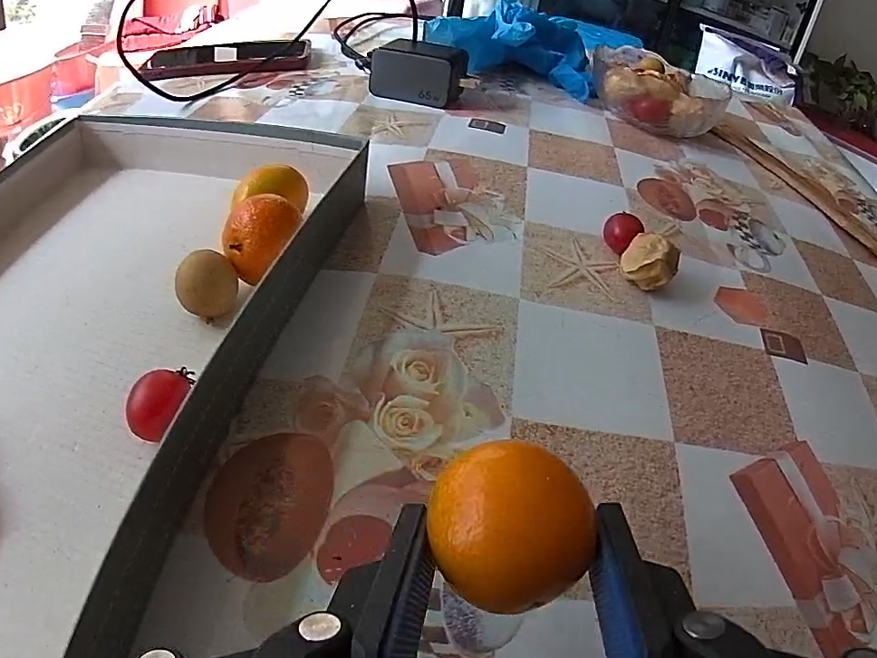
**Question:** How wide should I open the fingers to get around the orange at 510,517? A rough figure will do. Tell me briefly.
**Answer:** About 3 cm.

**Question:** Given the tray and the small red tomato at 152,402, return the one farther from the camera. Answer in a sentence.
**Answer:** The tray, it's more distant.

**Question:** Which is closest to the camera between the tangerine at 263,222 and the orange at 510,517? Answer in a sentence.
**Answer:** The orange is nearer the lens.

